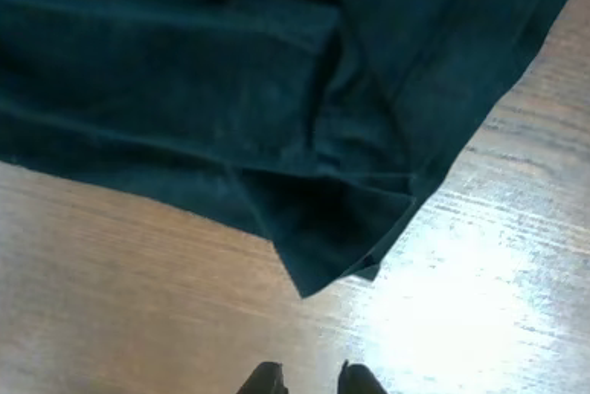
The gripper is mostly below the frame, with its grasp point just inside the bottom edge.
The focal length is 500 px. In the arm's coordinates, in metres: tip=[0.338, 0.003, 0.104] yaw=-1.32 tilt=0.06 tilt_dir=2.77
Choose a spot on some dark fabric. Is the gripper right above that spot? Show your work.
Dark fabric: at (256, 78)
Spot straight below the gripper: (322, 167)
Offset right in the picture ≈ -0.025 m
Offset up in the picture ≈ 0.033 m
Picture right, in the arm's axes = (cos(yaw), sin(yaw)) = (cos(-1.32), sin(-1.32)) = (0.248, -0.969)
Picture up, in the arm's axes = (-sin(yaw), cos(yaw)) = (0.969, 0.248)
Move = offset right × picture right + offset up × picture up = -0.025 × (0.248, -0.969) + 0.033 × (0.969, 0.248) = (0.026, 0.032) m
Target = tip + move = (0.338, 0.003) + (0.026, 0.032) = (0.364, 0.035) m
Length of the move = √(0.026² + 0.032²) = 0.041 m
Lined up (within 0.02 m)? 0.041 ≥ 0.02, so no
